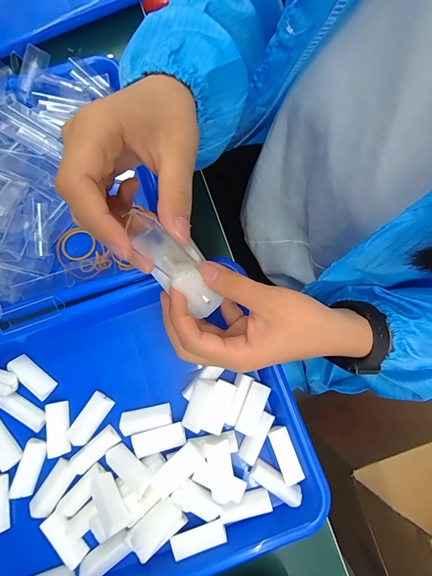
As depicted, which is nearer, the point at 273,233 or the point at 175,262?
the point at 175,262

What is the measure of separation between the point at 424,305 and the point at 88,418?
0.310 meters

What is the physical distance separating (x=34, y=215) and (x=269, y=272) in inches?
10.64

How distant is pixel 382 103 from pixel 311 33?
2.85 inches

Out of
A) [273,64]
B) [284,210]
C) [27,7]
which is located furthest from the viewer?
[27,7]

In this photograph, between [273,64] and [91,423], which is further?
[91,423]

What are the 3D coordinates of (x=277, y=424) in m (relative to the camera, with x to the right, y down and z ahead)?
(0.056, 0.125, 0.301)

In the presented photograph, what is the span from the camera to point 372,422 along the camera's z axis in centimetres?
61.8

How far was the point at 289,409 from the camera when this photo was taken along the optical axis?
300mm

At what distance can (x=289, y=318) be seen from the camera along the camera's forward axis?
0.237 metres

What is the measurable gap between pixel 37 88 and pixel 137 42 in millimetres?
177

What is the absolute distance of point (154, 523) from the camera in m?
0.275

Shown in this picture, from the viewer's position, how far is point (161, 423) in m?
0.300

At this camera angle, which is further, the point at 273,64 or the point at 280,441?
the point at 280,441

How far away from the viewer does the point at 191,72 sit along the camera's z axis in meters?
0.211

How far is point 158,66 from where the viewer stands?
0.209m

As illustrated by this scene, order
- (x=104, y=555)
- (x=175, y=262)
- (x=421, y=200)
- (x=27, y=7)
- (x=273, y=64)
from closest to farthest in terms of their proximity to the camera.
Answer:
(x=421, y=200), (x=175, y=262), (x=273, y=64), (x=104, y=555), (x=27, y=7)

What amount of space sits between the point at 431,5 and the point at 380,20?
2.9 cm

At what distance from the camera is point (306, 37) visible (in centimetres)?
22.5

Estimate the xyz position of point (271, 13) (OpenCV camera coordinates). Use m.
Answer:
(0.046, -0.232, 0.279)

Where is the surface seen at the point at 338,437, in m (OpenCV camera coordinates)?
(0.230, 0.281, 0.619)

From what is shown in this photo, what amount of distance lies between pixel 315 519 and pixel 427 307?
7.80 inches

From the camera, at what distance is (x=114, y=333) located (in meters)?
0.328
